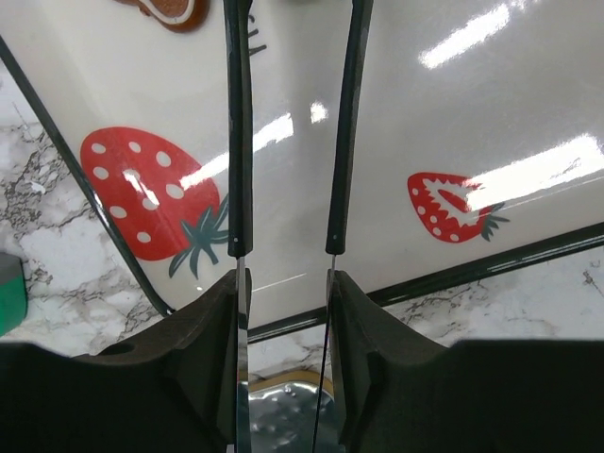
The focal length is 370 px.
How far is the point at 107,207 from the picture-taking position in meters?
0.182

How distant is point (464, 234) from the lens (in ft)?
0.542

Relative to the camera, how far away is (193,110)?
170 mm

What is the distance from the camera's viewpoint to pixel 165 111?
6.77 inches

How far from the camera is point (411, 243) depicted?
173 mm

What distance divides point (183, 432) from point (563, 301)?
0.180 metres

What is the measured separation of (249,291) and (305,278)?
0.161 feet

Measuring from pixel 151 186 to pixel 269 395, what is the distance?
0.141 metres

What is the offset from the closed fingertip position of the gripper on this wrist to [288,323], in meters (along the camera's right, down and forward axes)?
(-0.002, 0.027, 0.037)

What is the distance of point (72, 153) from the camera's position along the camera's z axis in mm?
175

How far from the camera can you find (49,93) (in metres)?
0.170

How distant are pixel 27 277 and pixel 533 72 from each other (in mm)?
291

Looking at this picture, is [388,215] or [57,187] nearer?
[388,215]

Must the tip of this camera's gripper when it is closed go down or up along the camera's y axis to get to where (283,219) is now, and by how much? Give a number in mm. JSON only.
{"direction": "up", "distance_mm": 24}

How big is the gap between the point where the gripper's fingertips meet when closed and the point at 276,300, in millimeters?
48

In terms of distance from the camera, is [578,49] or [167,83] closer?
[578,49]

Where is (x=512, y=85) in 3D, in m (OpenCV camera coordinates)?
(0.081, -0.057, 0.143)

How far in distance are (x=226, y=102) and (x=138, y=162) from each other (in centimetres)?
5.6

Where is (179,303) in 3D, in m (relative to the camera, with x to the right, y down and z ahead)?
(-0.068, 0.039, 0.200)

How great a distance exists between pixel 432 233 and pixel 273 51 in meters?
0.106

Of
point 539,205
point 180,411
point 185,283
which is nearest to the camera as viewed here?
point 180,411

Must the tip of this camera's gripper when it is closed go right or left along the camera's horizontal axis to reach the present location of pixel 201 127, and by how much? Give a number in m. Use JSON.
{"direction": "left", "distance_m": 0.042}

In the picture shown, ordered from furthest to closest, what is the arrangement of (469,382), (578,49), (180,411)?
(578,49) > (180,411) > (469,382)

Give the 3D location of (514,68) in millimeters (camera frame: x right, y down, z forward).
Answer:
(81, -63, 141)

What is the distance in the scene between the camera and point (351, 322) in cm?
9.0

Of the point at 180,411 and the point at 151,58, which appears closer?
the point at 180,411

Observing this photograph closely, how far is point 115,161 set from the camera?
7.19 inches
